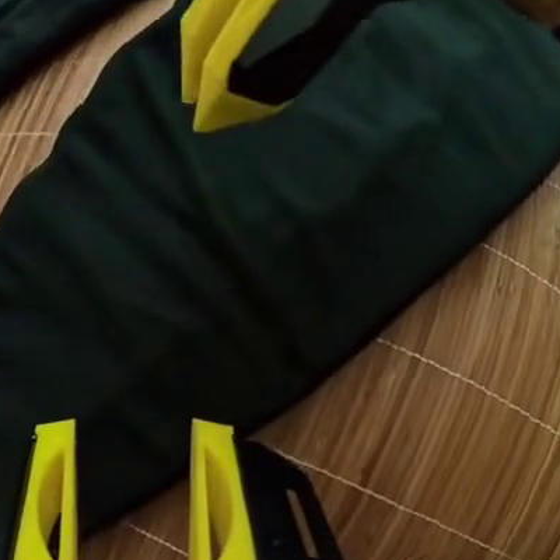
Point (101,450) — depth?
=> 0.205 m.
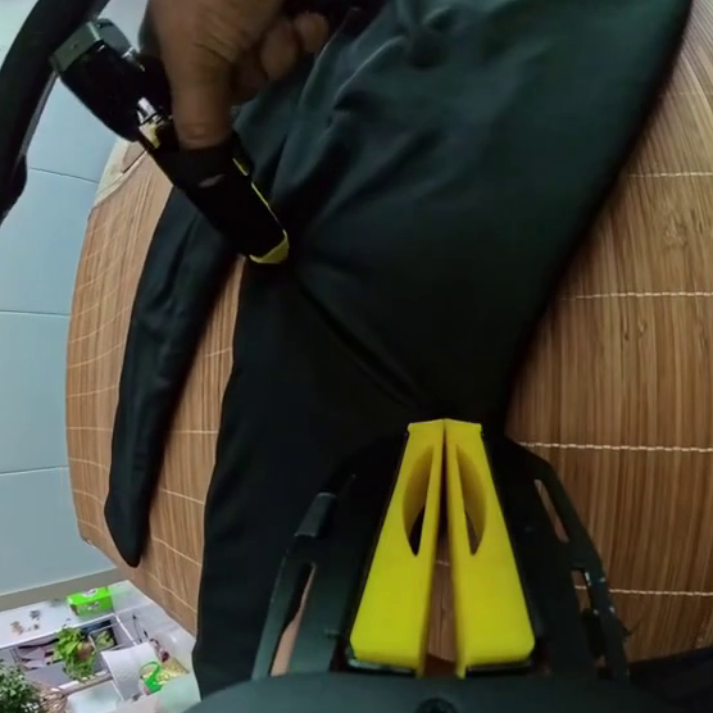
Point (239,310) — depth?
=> 0.317 m.
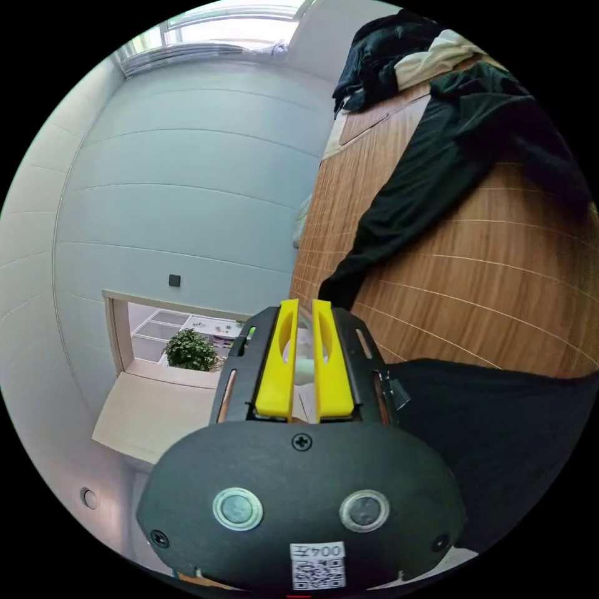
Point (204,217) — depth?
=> 1.309 m.
